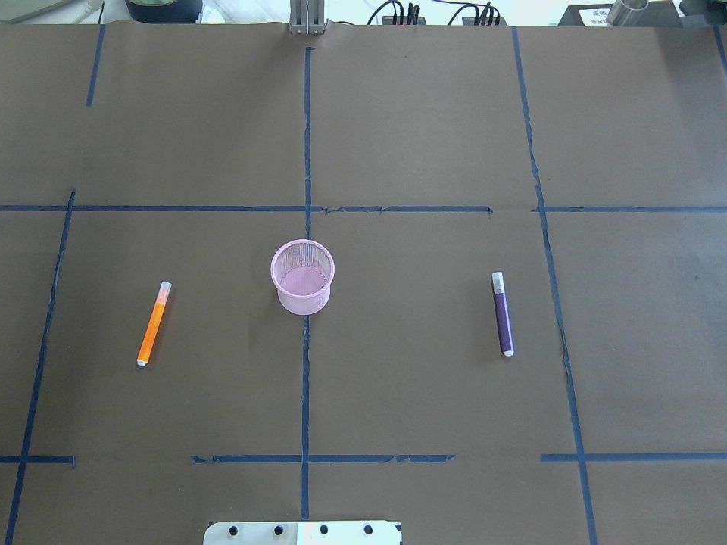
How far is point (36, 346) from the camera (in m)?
0.816
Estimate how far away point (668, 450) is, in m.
0.765
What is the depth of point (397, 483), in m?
0.746
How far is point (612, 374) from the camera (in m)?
0.802
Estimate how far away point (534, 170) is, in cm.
93.0
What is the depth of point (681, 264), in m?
0.865
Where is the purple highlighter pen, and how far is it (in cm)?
(503, 322), 82.4 cm
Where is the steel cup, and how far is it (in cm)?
(620, 14), 107.7 cm
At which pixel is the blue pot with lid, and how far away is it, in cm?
(152, 11), 109.9 cm
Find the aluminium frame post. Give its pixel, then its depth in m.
(307, 17), 0.990 m
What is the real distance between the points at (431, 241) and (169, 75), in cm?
57.6
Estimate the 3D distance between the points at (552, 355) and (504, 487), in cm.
21.1
